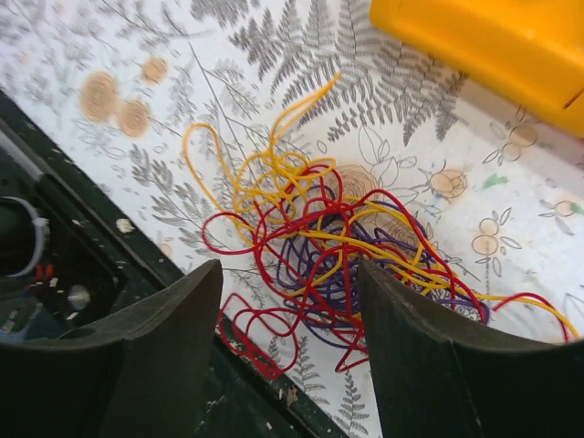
What lateral correction lines the TCP up with the yellow bin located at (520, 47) (cm)? Count right as positive.

10.0

how far till the fingertips are even with the yellow bin
Report lengths in cm.

7.6

